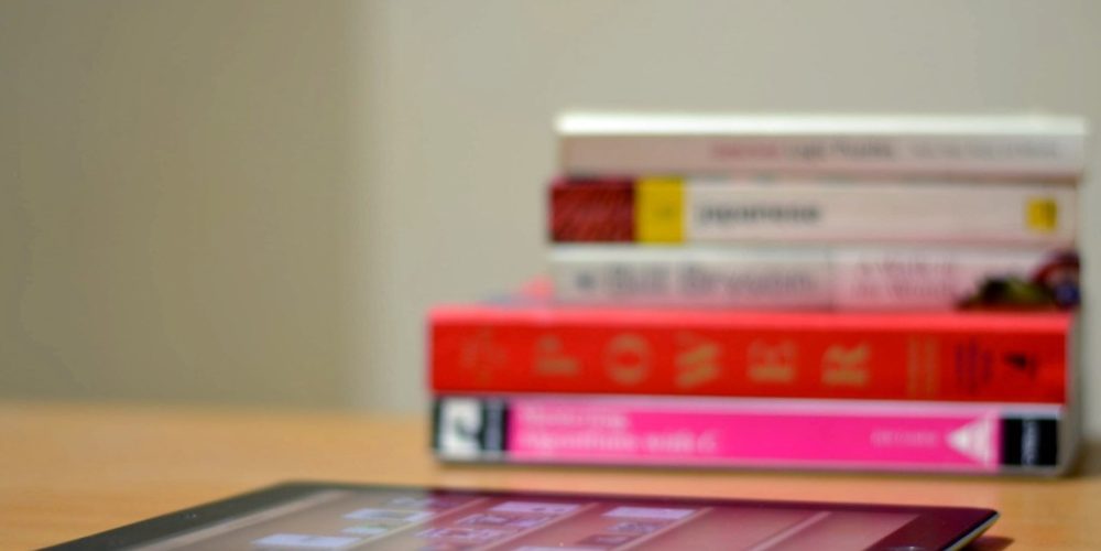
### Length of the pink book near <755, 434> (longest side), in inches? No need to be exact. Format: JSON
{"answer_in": 9}

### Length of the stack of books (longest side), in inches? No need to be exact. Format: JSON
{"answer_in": 9}

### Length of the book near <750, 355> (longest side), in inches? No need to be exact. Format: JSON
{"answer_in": 9}

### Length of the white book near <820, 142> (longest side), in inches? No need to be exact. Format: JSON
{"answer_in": 8}

